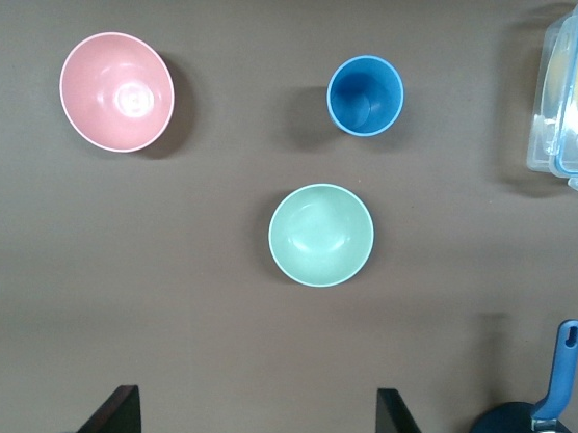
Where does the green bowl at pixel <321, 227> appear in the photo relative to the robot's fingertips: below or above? In the photo, the green bowl at pixel <321, 227> is above the robot's fingertips.
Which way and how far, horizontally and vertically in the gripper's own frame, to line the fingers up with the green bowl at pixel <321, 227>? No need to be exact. Move the gripper 6cm to the right and 4cm up.
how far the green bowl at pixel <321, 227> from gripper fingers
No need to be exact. 42cm from the fingertips.
